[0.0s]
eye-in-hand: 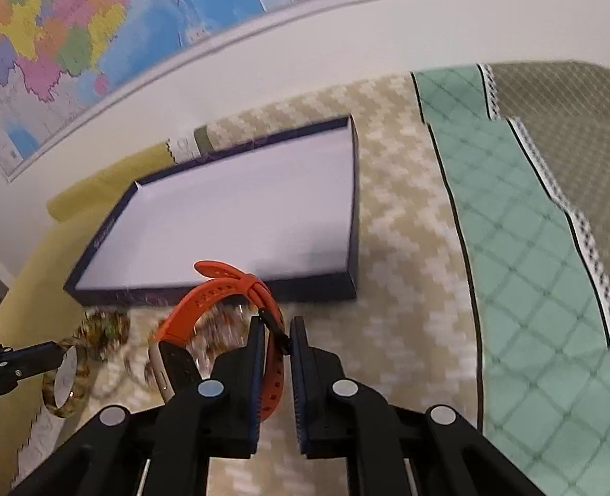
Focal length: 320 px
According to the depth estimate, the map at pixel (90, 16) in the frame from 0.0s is 0.283 metres from the camera.
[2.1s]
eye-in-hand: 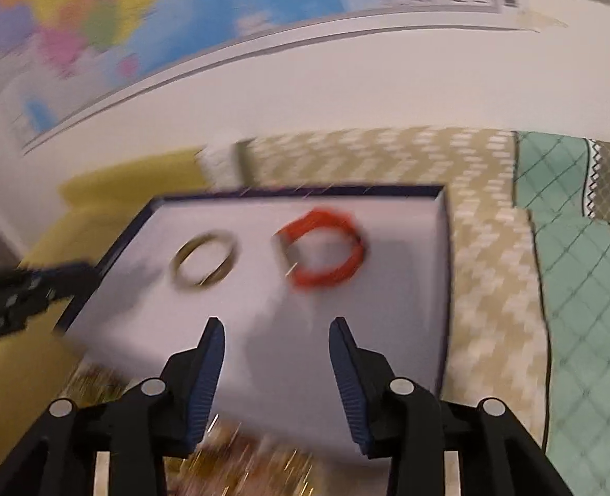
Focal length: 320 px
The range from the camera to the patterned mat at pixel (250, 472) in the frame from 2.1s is 0.145 metres.
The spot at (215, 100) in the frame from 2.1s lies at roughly 0.327 metres from the camera.
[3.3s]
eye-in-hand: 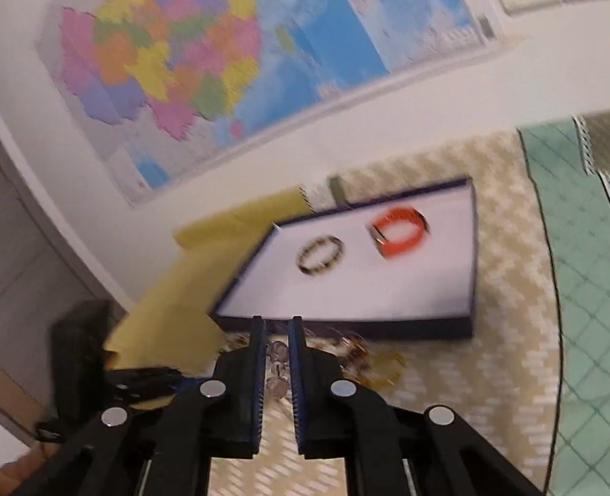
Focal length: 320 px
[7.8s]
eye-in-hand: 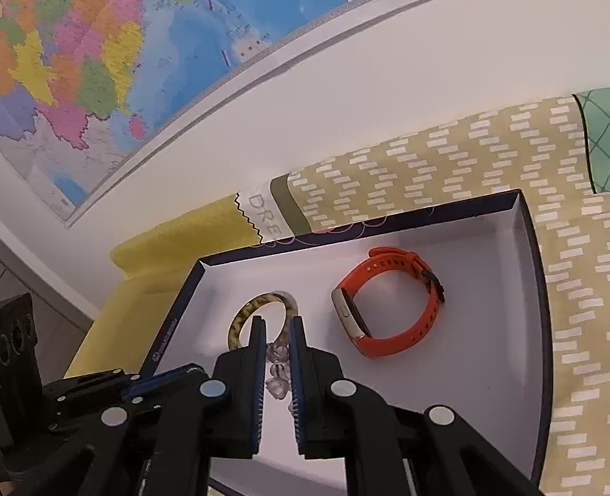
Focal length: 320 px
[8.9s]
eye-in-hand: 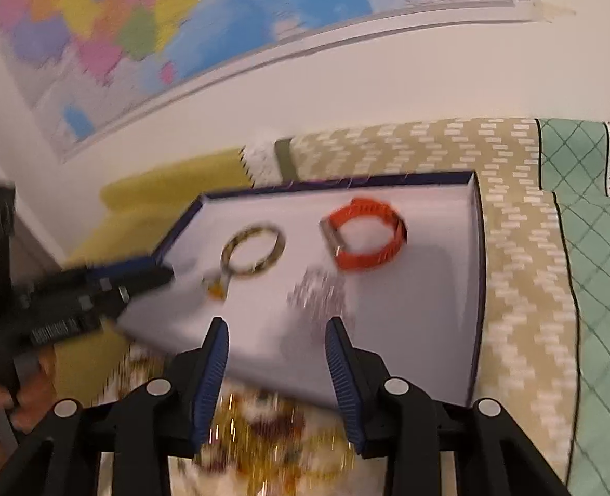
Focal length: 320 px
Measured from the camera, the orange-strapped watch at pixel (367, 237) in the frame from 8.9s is 0.256 metres away.
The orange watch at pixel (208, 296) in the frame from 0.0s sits 0.144 metres from the camera.
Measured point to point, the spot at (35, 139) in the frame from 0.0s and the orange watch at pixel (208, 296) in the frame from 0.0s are 0.648 metres apart.
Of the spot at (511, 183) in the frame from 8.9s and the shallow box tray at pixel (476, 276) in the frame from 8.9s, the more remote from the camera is the spot at (511, 183) in the frame from 8.9s.
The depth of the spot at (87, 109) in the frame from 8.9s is 0.456 metres.
